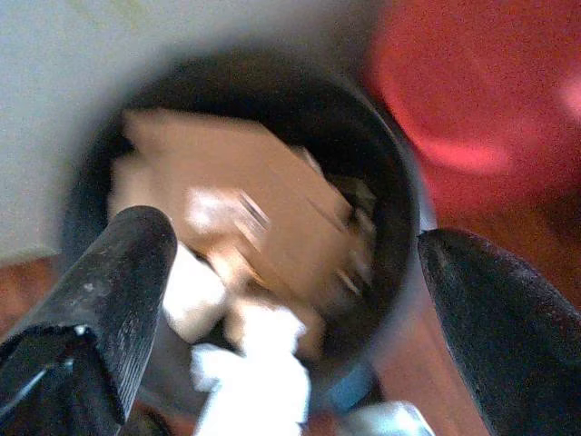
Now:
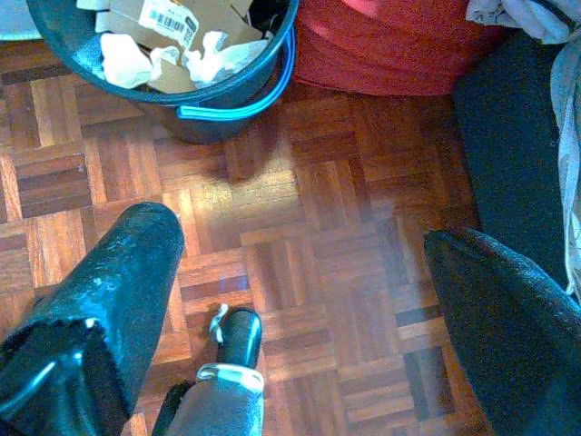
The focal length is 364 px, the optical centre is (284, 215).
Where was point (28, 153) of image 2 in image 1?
hidden
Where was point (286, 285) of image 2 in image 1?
out of view
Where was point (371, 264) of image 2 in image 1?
out of view
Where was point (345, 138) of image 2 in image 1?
hidden
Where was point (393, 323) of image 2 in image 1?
out of view
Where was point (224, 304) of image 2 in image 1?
out of view
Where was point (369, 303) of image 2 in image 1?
out of view
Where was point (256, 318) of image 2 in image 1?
out of view
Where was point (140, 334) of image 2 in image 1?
on the gripper
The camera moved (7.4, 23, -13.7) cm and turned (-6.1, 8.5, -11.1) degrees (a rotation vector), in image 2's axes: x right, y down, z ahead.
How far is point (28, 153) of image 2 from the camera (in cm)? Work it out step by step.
In image 1: hidden, so can't triangulate
Estimated depth ≈ 65.8 cm
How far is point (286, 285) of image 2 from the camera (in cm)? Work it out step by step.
In image 1: out of view, so can't triangulate
Estimated depth ≈ 65.2 cm
